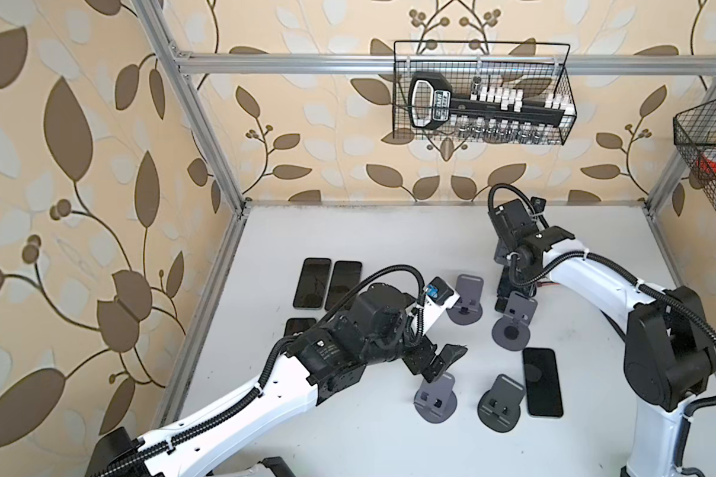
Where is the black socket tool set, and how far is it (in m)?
(433, 103), 0.862 m
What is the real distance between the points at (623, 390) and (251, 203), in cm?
107.9
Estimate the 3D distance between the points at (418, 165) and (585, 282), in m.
0.655
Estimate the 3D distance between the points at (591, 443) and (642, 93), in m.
0.774
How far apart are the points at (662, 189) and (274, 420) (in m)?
1.143
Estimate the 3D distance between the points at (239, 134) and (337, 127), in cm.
25.3
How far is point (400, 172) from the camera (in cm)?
119.6
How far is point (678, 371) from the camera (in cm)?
51.9
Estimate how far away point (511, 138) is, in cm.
91.0
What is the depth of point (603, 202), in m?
1.263
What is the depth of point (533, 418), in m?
0.857
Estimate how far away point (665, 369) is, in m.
0.514
